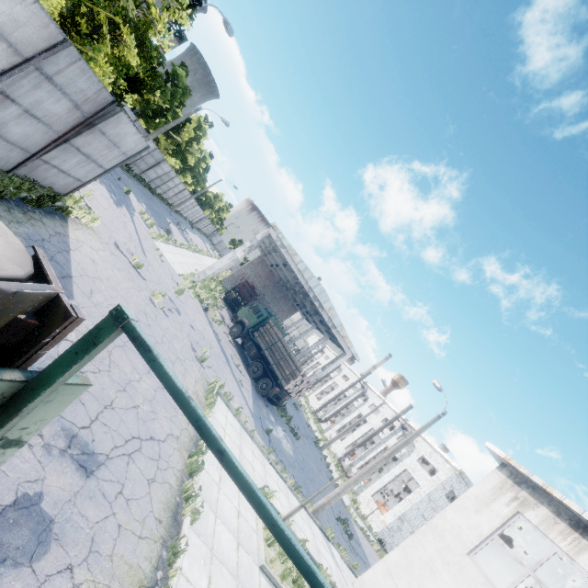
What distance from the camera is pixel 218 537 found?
7.16 meters

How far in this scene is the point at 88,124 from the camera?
884cm

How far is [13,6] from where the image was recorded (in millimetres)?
5137

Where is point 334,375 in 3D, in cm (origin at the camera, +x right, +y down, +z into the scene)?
(877, 1745, 6309)

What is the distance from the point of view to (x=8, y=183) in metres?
8.16

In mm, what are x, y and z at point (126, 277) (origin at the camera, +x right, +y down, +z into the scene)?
(-6790, -651, 11906)

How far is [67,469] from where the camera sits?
4.73 m

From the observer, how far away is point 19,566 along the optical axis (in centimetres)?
347

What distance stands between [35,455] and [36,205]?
7.83 m

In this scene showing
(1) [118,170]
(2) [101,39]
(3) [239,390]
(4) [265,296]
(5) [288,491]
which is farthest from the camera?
(4) [265,296]

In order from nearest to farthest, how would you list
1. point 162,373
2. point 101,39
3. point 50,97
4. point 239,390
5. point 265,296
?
point 162,373 → point 50,97 → point 101,39 → point 239,390 → point 265,296

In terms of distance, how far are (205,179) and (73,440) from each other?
54463 mm

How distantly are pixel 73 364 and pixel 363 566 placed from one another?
24.2 metres

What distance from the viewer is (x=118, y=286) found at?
10711mm

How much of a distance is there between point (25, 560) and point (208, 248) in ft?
221

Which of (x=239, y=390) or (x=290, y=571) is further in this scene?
(x=239, y=390)

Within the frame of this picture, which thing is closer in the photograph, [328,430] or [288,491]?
[288,491]

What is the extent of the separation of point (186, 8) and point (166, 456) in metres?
13.9

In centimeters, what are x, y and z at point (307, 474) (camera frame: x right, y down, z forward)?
(90, 1217, 1981)

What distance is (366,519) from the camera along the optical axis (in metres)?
30.1

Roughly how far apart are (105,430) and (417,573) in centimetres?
1017

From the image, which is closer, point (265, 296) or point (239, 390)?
point (239, 390)

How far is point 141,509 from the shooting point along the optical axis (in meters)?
5.56
